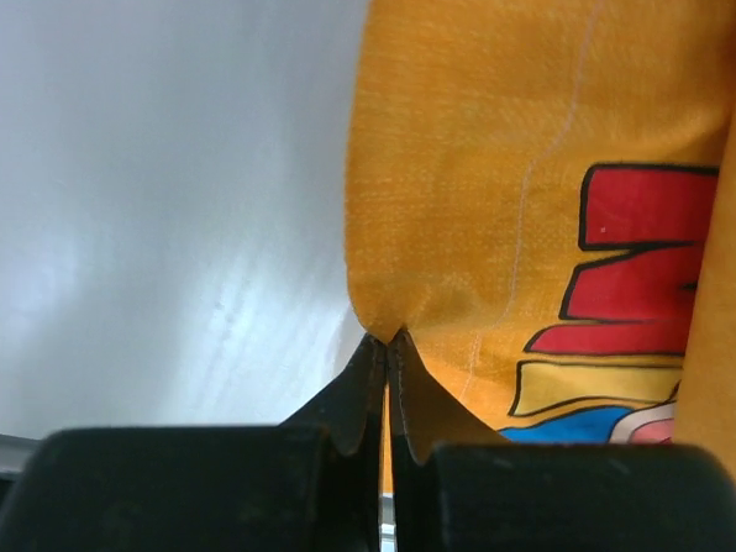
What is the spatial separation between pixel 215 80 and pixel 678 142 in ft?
0.381

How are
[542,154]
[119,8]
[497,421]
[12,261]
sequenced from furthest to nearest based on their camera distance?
[497,421], [12,261], [542,154], [119,8]

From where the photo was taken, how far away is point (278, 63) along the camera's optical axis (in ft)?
0.362

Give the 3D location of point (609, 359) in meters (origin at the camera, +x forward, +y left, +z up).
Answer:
(0.167, -0.086, -0.030)

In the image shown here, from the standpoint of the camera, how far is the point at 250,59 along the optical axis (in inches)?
4.33

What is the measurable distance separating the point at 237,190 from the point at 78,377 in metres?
0.106

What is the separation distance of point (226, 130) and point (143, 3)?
0.100 ft

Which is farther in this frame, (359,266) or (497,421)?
(497,421)

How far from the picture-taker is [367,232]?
13.5 cm

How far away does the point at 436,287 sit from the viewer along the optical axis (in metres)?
0.144

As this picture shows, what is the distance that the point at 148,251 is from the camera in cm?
14.5

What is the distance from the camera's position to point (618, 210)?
5.18 inches

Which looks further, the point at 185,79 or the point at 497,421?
the point at 497,421

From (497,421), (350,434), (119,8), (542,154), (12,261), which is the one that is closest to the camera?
(350,434)

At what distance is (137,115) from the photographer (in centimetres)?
11.8

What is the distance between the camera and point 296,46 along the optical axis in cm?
10.8

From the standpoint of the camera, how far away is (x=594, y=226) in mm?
134

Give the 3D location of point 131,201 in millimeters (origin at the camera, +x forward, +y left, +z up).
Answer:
(133, 65, 20)

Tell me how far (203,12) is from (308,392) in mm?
134

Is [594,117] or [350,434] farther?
[594,117]

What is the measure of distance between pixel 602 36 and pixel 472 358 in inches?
4.00

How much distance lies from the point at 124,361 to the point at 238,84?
11.4 centimetres

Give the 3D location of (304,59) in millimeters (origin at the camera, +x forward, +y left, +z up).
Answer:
(110, 14, 49)
